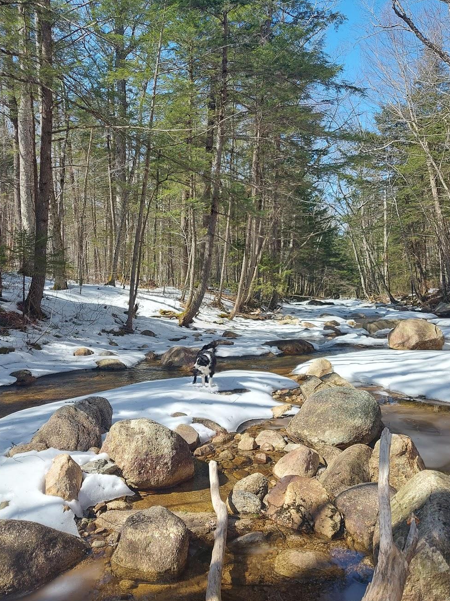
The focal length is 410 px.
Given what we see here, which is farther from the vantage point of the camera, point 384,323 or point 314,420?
point 384,323

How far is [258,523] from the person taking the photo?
3818mm

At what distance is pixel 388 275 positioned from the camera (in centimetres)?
2785

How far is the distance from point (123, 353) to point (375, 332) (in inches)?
334

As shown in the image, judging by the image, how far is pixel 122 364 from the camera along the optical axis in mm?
9365

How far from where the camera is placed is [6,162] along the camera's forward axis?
17.4 metres

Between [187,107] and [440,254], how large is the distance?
14192 millimetres

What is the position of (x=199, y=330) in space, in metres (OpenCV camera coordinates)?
(-0.87, 0.99, 14.12)

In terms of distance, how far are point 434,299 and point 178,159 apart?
52.5ft

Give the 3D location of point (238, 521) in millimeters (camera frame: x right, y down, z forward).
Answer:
(117, 1956, 3828)

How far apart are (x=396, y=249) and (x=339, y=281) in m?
10.4

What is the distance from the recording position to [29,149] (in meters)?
12.5

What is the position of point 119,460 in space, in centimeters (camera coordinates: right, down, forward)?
(-107, 160, 428)

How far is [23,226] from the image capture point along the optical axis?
506 inches

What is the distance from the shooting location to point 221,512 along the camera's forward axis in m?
3.16

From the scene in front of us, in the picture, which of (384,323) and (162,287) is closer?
(384,323)

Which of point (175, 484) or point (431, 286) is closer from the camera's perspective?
point (175, 484)

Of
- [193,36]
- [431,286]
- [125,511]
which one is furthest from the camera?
[431,286]

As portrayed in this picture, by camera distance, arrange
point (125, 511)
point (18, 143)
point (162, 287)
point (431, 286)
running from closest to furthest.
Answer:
point (125, 511), point (18, 143), point (162, 287), point (431, 286)

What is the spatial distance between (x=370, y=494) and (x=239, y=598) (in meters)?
1.50

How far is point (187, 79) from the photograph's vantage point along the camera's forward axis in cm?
1242

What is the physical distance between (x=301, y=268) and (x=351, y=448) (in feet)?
78.6

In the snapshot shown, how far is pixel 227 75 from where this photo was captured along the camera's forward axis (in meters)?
12.5
